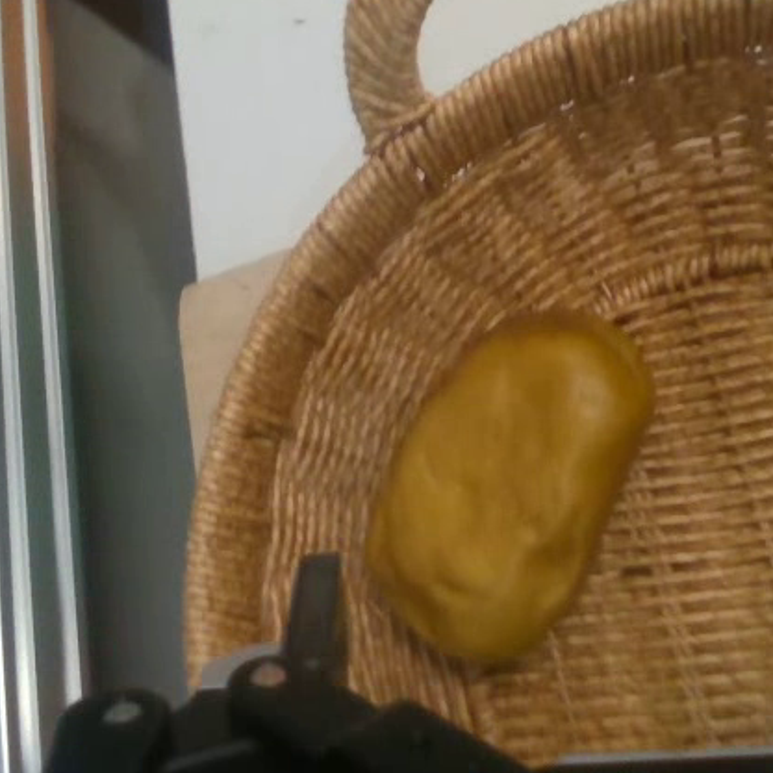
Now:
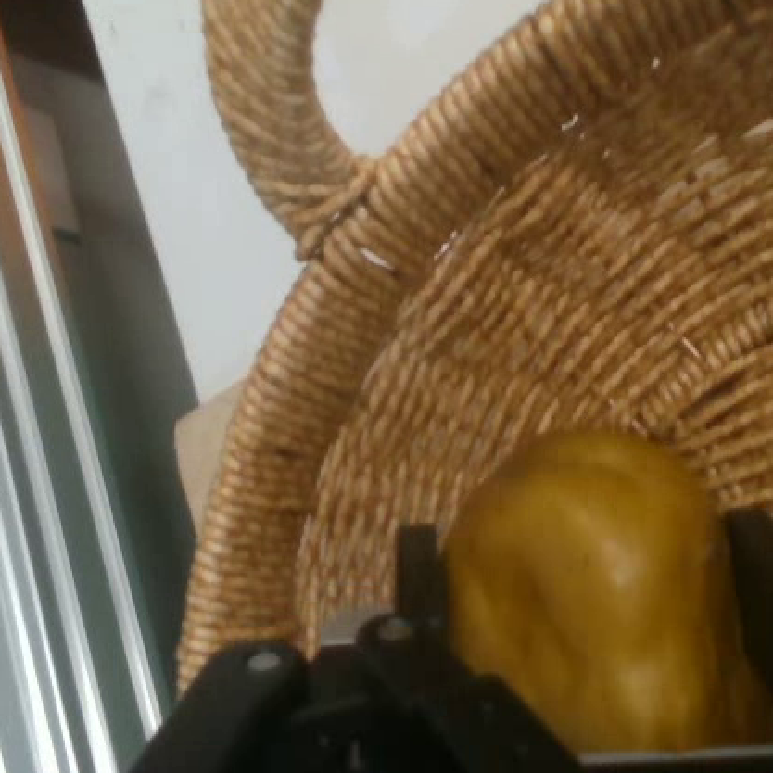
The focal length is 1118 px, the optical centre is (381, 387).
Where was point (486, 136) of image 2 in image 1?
[514, 99]
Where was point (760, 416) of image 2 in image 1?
[644, 343]
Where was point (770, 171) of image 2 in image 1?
[684, 175]
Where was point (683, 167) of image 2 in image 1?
[628, 159]
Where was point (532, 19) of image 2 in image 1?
[564, 28]
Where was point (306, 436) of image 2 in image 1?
[335, 283]
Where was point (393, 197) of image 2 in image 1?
[443, 125]
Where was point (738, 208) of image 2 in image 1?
[658, 197]
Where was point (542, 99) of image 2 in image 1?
[556, 83]
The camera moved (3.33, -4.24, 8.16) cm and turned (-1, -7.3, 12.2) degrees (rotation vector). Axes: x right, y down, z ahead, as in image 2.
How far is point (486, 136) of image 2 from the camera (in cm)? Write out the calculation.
In image 1: (514, 99)
Lens distortion: small
Without the rotation = (514, 99) rotated by (1, 7.3, -12.2) degrees = (593, 35)
Shift in x = 593 - 486 = 107 px
Pixels from centre = 593 - 381 = 212 px
Depth = (focal length × move right - pixels from centre × move ahead) / shift = (1118 × 3.33 - 212 × 8.16) / 107 = (3722.94 - 1729.92) / 107 = 1993.02 / 107 = 18.6 cm
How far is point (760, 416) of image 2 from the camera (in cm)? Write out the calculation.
In image 1: (644, 343)
Lens distortion: small
Without the rotation = (644, 343) rotated by (1, 7.3, -12.2) degrees = (781, 249)
Shift in y = 249 - 416 = -167 px
Pixels from centre = 249 - 387 = -138 px
Depth = (focal length × move down - pixels from centre × move ahead) / shift = (1118 × (-4.24) - (-138) × 8.16) / (-167) = (-4740.32 - (-1126.08)) / (-167) = -3614.24 / (-167) = 21.6 cm
